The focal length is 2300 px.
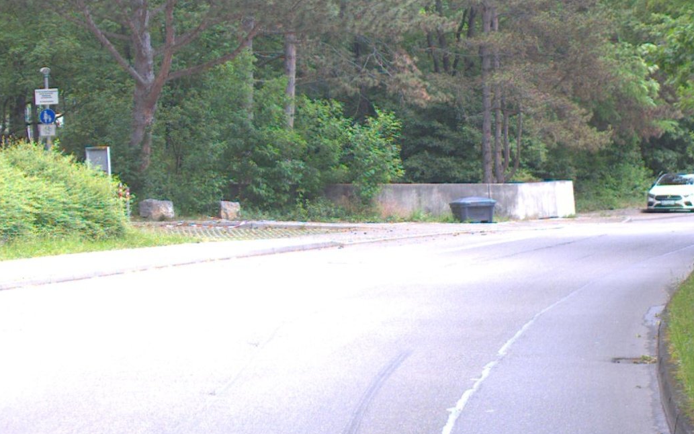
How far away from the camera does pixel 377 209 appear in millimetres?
61566

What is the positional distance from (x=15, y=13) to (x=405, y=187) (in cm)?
1236

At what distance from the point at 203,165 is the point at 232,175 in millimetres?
5959

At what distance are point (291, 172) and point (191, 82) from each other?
8.19 m

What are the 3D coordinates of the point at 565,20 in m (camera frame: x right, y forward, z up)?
(6.56, 69.39, 5.86)

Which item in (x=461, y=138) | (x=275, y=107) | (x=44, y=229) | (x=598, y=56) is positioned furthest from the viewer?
(x=461, y=138)

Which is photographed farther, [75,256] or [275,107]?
[275,107]

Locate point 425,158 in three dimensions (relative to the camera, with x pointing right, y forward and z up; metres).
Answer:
(2.57, 75.21, 1.91)

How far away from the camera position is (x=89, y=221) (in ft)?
139

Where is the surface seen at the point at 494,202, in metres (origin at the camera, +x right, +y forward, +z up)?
(3.96, 62.24, 0.39)

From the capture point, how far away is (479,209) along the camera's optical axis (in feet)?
204

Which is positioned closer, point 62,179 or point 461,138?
point 62,179

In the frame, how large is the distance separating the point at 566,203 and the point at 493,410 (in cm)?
5143

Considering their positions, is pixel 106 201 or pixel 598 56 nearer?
pixel 106 201

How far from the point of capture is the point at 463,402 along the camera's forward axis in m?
15.8

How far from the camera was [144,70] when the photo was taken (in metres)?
64.5

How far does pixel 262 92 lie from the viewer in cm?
6099

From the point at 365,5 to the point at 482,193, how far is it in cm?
988

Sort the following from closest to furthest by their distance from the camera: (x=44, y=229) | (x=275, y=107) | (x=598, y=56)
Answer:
(x=44, y=229)
(x=275, y=107)
(x=598, y=56)

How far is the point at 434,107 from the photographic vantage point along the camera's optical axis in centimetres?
6731

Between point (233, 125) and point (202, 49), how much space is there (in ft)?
24.9

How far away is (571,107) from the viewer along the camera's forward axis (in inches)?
2798

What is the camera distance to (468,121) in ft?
251
